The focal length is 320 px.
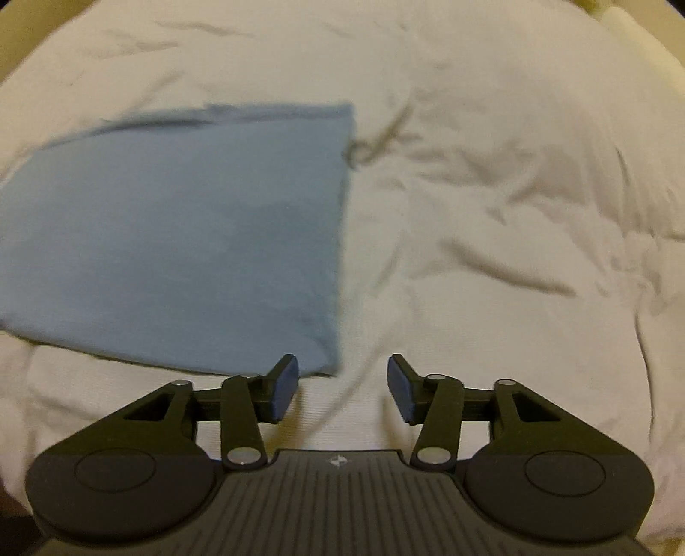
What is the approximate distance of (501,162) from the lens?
0.243m

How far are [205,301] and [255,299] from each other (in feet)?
0.105

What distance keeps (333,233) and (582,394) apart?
8.20 inches

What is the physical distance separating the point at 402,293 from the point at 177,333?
0.143 meters

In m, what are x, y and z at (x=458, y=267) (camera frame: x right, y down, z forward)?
(0.077, -0.017, 0.203)

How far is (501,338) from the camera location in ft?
0.589

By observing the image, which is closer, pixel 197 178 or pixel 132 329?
pixel 132 329

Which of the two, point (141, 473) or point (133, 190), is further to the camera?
point (133, 190)

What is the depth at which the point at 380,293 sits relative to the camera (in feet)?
0.647

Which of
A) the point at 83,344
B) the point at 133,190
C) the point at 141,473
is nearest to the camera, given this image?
the point at 141,473

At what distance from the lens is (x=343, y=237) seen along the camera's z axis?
0.706ft

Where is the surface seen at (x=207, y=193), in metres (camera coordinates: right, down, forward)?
(-0.100, -0.073, 0.211)

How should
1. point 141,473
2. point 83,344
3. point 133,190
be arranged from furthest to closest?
point 133,190, point 83,344, point 141,473

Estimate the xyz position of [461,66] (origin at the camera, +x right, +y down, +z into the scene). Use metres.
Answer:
(0.137, -0.262, 0.280)

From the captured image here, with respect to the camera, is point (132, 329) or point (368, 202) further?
point (368, 202)

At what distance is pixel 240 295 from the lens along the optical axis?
0.624 feet

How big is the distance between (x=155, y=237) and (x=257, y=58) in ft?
0.856

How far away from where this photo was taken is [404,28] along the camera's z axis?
319mm

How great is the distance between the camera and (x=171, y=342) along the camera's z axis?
0.568 feet

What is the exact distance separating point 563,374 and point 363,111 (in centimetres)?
27.7

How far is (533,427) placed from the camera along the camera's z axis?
0.060 m

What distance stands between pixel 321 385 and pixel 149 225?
0.167 m

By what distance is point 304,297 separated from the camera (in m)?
0.195
